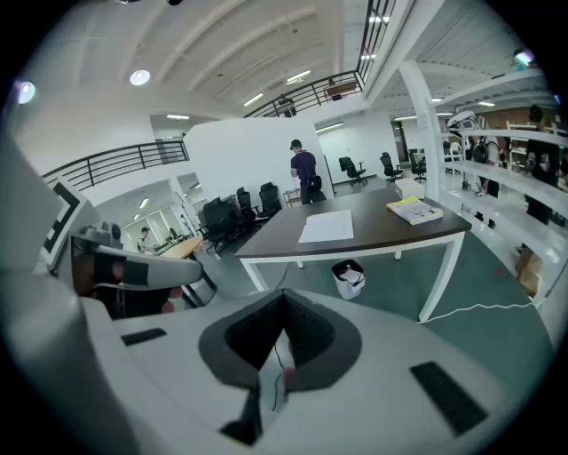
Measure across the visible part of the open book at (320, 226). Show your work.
Real size ≈ 27.7 cm
Opposite edges: (303, 228), (353, 223)
Apparent size = sqrt((353 - 303)^2 + (228 - 223)^2) = 50 px
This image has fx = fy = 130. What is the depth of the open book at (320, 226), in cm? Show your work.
Depth = focal length * real size / apparent size = 130 * 27.7 / 50 = 72.0 cm
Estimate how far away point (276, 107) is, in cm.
379.9
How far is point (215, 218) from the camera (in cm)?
298.7
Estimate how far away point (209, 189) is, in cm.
406.8
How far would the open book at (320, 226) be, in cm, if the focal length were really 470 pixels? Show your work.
Depth = focal length * real size / apparent size = 470 * 27.7 / 50 = 260.4 cm
